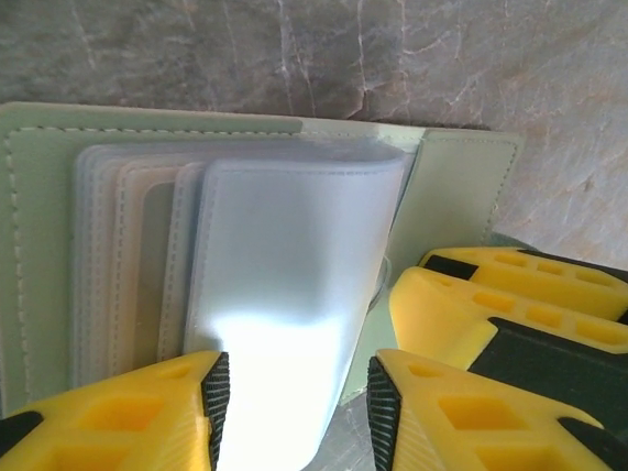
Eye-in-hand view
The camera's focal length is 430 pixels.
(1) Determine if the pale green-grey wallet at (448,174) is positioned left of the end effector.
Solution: No
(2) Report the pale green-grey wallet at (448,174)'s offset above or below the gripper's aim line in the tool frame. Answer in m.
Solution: Up 0.020 metres
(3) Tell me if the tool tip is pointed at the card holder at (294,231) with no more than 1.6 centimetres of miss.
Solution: No
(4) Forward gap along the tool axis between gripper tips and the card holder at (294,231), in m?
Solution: Approx. 0.008 metres
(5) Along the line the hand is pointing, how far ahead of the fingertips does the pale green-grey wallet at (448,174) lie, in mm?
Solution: Approx. 64 millimetres
